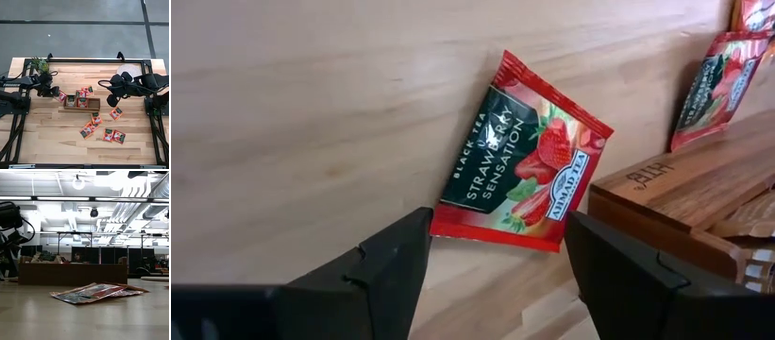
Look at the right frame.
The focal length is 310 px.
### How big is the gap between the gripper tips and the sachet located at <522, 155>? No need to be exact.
Distance is 3 cm.

